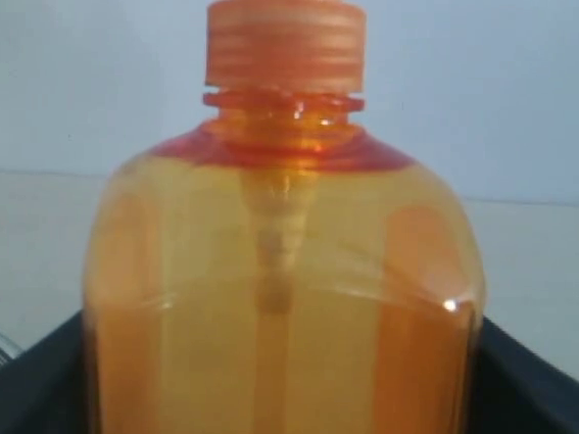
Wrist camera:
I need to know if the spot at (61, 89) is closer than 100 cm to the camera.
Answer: yes
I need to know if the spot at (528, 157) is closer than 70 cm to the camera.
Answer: yes
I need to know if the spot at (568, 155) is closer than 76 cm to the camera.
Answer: yes
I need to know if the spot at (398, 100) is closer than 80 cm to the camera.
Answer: yes
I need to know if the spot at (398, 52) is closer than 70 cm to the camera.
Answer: yes
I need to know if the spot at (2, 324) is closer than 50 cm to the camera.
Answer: yes
